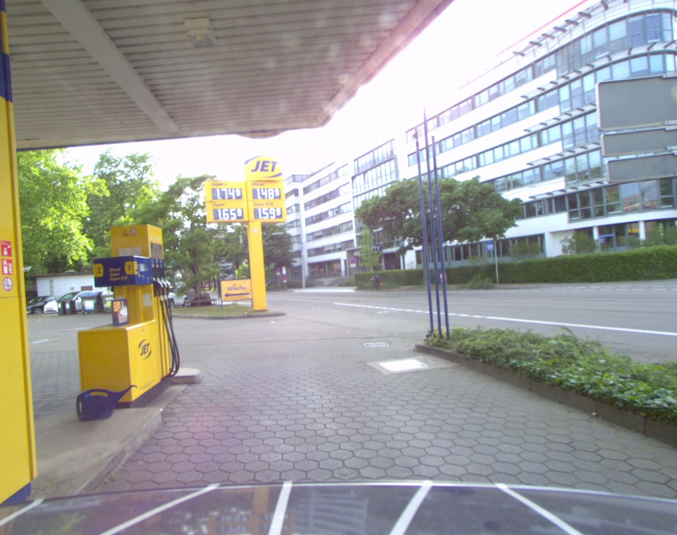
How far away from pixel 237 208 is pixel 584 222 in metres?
30.2

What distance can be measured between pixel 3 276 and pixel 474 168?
158 feet

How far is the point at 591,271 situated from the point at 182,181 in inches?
1041

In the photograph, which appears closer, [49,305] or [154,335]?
[154,335]

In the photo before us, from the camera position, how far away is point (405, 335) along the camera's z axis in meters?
12.1

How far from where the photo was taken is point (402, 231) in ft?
115

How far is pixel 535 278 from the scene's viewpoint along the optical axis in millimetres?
31881

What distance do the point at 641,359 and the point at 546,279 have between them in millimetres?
24642

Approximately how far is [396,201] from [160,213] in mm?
18885

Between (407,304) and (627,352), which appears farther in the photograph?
(407,304)

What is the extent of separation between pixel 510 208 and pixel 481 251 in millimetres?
21261

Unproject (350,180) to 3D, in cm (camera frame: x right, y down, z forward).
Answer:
(155, -1392, 6803)

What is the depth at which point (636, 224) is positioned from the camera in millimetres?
39572

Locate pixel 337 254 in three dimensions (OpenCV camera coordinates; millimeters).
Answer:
(-601, -2190, 73068)

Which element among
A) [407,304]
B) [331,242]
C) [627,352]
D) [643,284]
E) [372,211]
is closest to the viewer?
[627,352]

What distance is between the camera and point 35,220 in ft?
103

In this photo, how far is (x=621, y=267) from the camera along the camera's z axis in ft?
89.5

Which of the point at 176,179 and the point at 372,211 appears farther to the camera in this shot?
the point at 372,211

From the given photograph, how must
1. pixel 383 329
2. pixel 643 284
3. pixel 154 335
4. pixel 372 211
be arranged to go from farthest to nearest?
pixel 372 211, pixel 643 284, pixel 383 329, pixel 154 335

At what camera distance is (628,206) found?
36.7 metres

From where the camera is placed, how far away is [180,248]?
27.8 m

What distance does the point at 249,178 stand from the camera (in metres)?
20.5

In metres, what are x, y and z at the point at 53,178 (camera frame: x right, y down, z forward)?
(-24.63, -7.72, 33.14)
